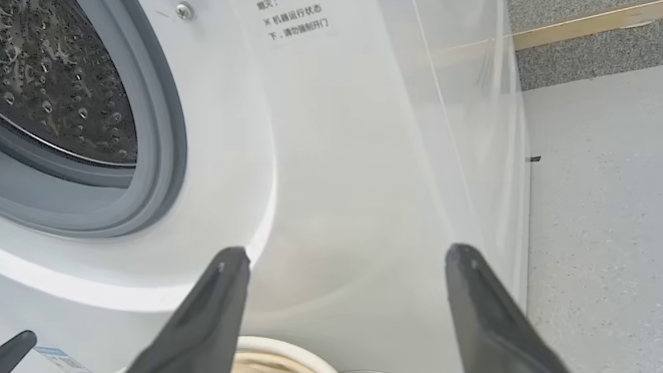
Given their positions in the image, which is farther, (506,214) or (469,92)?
(506,214)

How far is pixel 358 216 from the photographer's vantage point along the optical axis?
0.982ft

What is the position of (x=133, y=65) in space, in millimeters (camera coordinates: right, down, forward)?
(-115, -70, 291)

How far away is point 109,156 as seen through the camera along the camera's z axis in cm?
49.4

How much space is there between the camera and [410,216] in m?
0.287

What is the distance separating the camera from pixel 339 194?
291 millimetres

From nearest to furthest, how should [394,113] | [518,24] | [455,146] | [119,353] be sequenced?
[394,113] → [455,146] → [119,353] → [518,24]

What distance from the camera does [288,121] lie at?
0.263 meters

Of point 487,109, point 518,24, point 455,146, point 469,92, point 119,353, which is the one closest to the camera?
point 455,146

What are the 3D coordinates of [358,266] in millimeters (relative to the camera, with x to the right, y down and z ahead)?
(18, 54, 334)

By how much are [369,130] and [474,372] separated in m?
0.178

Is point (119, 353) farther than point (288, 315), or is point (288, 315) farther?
point (119, 353)

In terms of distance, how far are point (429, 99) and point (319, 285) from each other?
16.8 centimetres

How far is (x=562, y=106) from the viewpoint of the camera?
2.797 ft

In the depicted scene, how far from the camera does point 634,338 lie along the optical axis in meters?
0.510

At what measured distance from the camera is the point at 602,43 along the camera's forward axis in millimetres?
838

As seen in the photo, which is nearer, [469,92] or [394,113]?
[394,113]

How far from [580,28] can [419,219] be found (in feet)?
2.369

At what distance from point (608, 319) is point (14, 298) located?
2.177 feet

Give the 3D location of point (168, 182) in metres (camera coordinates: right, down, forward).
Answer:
(-0.117, -0.002, 0.360)

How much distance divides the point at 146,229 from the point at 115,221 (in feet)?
0.085

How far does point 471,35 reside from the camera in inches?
15.07

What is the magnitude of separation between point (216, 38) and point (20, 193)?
31.1 centimetres
